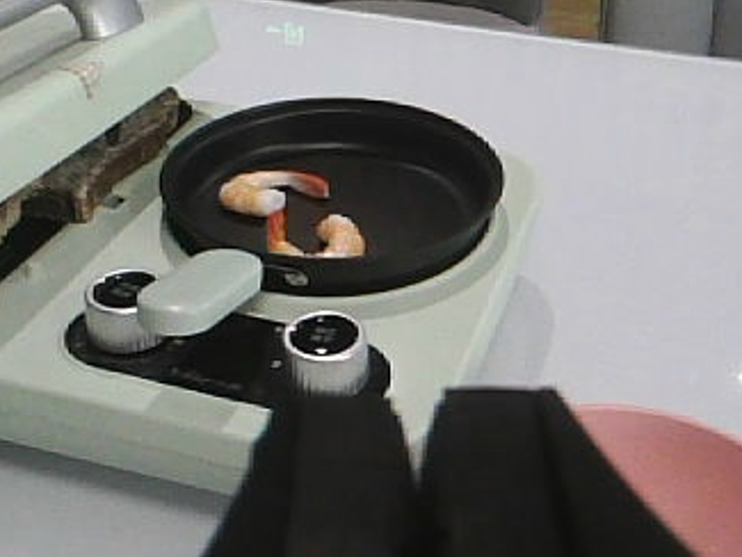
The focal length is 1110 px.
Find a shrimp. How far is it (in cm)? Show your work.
Position in the image: (252, 195)
Edges: (220, 194), (327, 194)
Span in the image = 327 - 220 = 107 px
Actual span ≈ 5.3 cm
Depth = focal length × actual span / span in the image = 1110 × 5.3 / 107 = 55.0 cm
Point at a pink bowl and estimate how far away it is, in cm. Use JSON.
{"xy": [729, 503], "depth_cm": 39.0}
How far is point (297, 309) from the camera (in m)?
0.47
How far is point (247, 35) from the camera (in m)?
0.89
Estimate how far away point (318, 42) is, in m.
0.88
